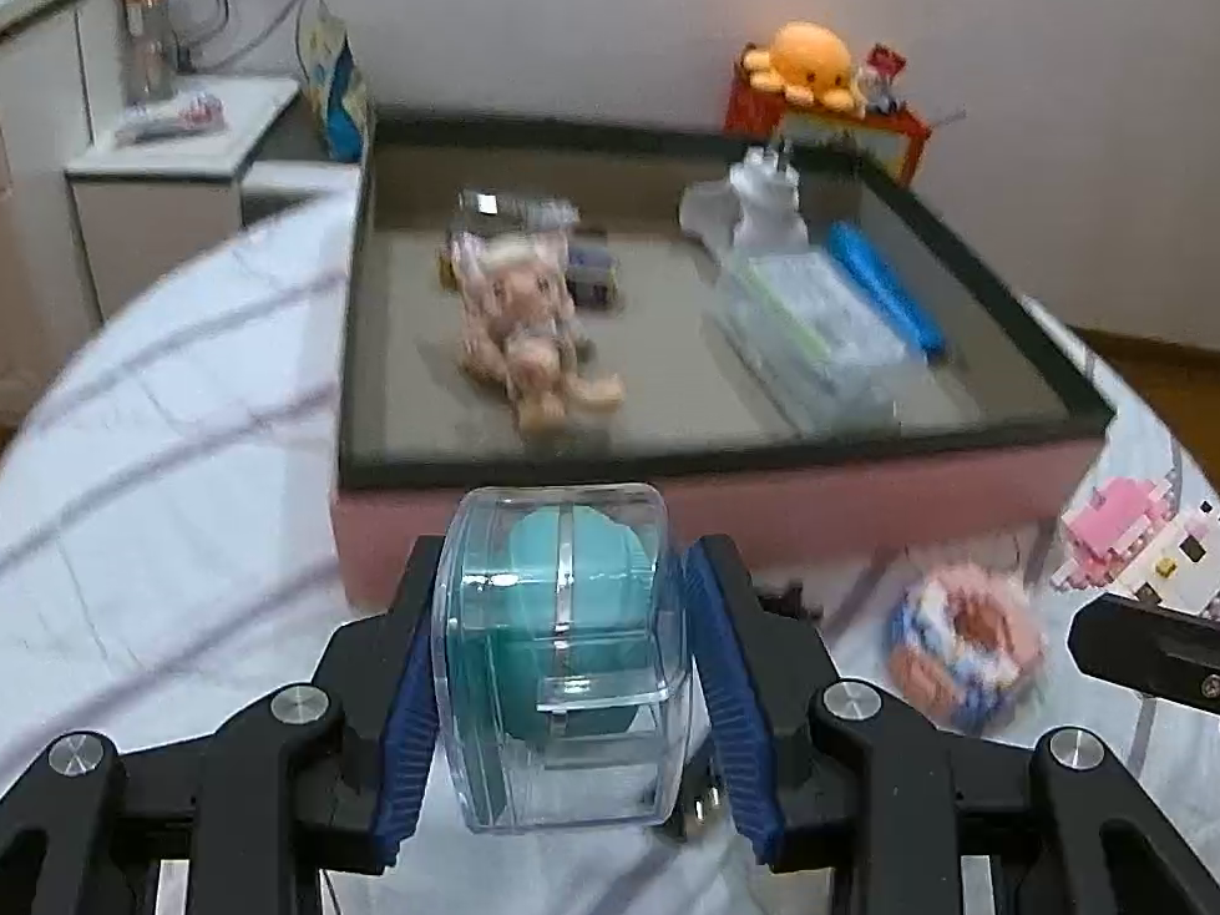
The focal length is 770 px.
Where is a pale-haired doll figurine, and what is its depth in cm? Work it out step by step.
Location: (519, 318)
Edges: (488, 238), (562, 427)
Span in pixels = sqrt((562 - 488)^2 + (427 - 238)^2) = 203 px
Actual span: about 7.7 cm
Distance from the camera = focal length * actual span / span in pixels = 770 * 7.7 / 203 = 29.2 cm
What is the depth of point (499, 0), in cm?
123.6
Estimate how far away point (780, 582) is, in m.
0.238
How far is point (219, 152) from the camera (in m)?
1.046
